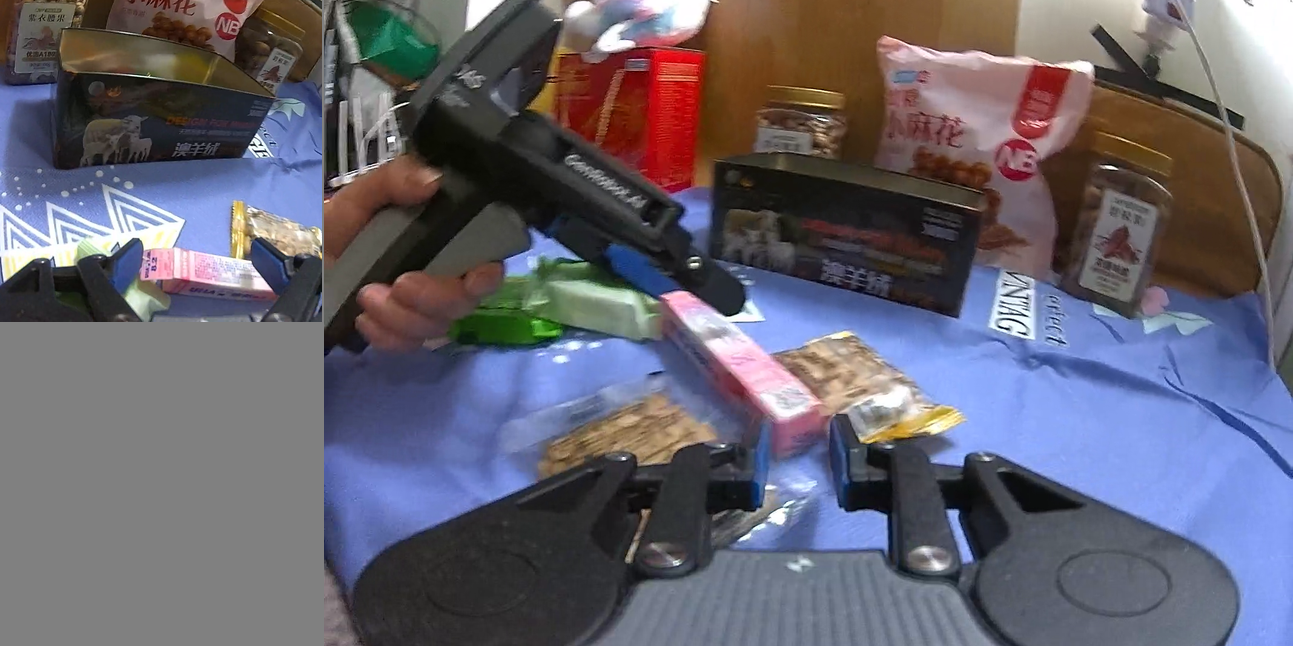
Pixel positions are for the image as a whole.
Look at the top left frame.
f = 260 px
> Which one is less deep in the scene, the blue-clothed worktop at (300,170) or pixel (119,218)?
Closer: pixel (119,218)
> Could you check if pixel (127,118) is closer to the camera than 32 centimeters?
yes
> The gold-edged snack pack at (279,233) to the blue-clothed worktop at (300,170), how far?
Close to 13.1 centimeters.
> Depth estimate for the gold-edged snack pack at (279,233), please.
I'd estimate 19.8 centimeters.
